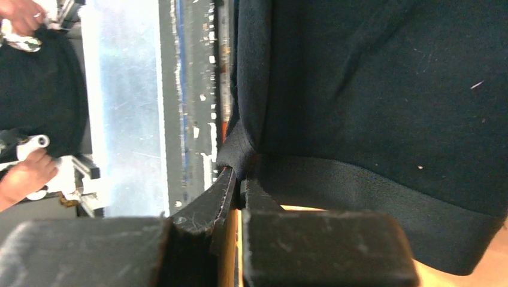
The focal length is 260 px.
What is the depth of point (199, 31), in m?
0.280
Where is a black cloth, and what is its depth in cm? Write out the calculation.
Location: (43, 89)
Edges: (44, 28), (44, 133)
Apparent size = 133 − 28 = 105 px
Real size ≈ 27.5 cm
Depth = focal length × real size ÷ apparent size = 260 × 27.5 ÷ 105 = 68.1 cm
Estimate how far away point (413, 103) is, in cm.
13.2
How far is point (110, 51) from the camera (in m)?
0.503
